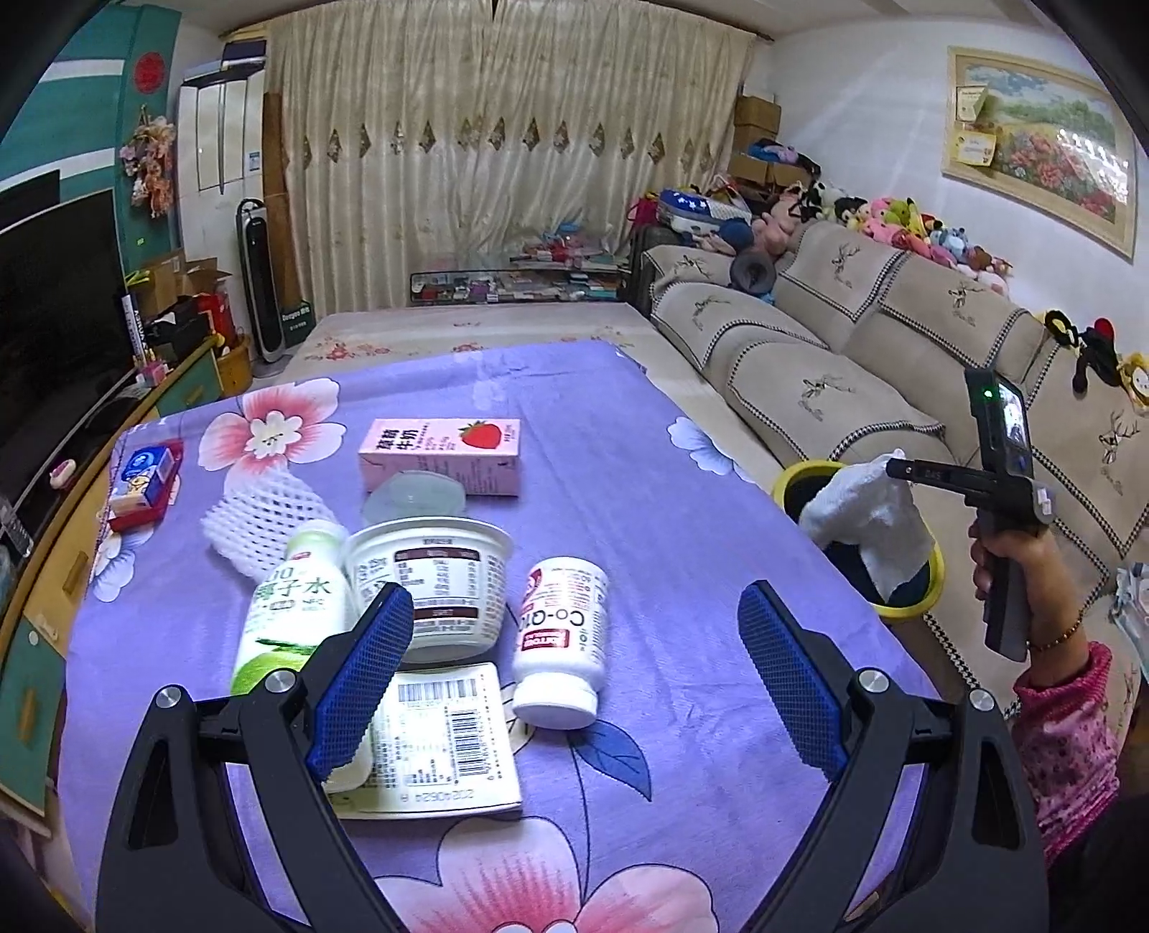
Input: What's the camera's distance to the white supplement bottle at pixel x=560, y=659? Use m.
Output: 0.189 m
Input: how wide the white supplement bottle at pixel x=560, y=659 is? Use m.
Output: 0.041 m
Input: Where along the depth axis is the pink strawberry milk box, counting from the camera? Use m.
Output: 0.309 m
